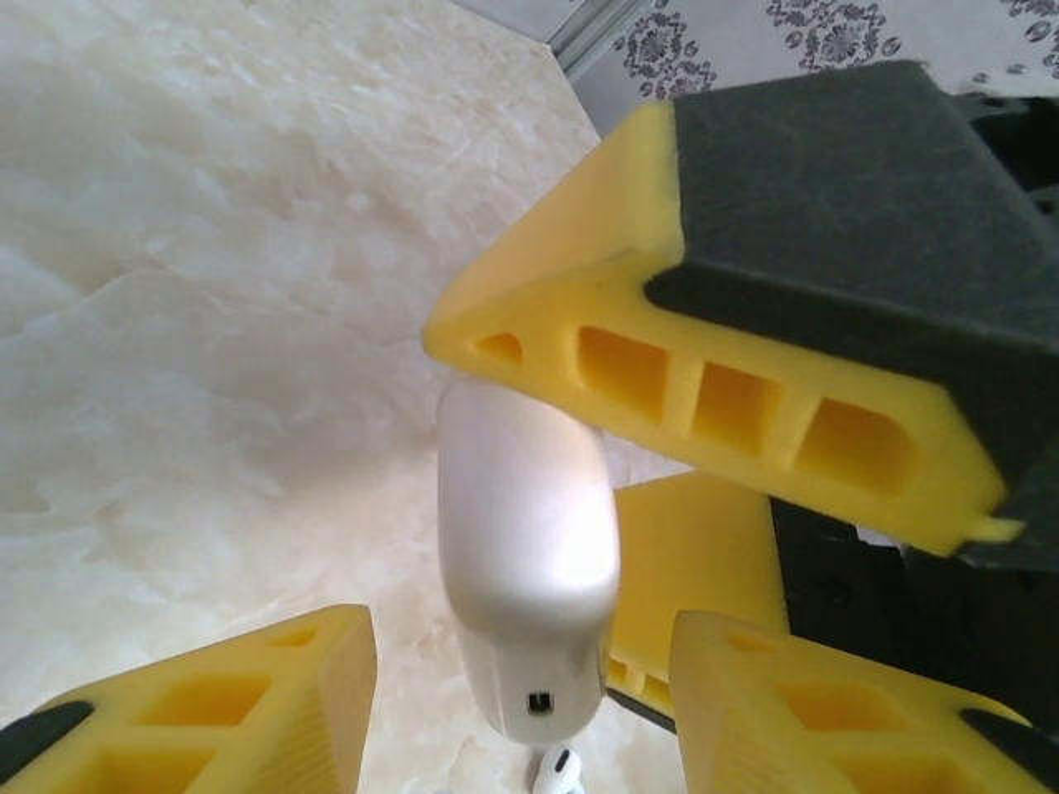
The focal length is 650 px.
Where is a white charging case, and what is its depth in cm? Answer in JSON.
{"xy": [527, 520], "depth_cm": 6.9}
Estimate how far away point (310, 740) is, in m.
0.07
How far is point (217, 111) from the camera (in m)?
0.29
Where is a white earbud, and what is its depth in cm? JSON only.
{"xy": [560, 765], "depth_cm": 25.1}
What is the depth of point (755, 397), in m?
0.07
